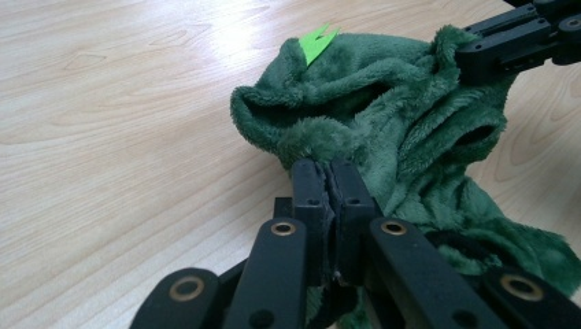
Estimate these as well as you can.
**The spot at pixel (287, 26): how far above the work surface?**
About 0.0 centimetres

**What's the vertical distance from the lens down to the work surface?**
About 17.6 centimetres

